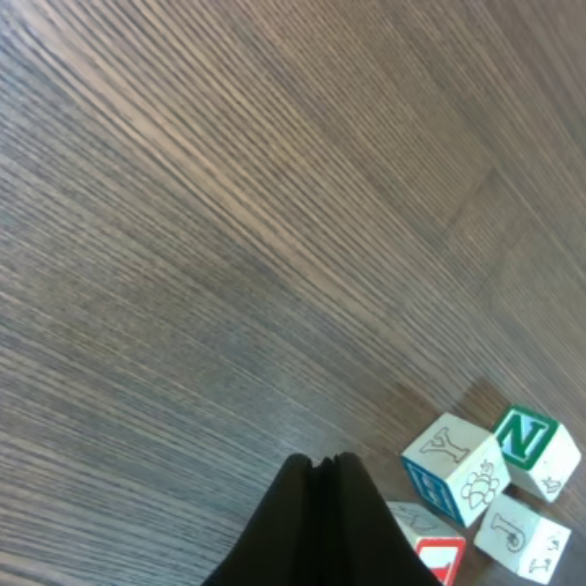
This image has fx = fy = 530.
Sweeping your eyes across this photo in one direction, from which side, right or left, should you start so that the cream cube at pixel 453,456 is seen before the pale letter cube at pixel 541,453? left
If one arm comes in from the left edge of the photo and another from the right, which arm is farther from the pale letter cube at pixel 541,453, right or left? left
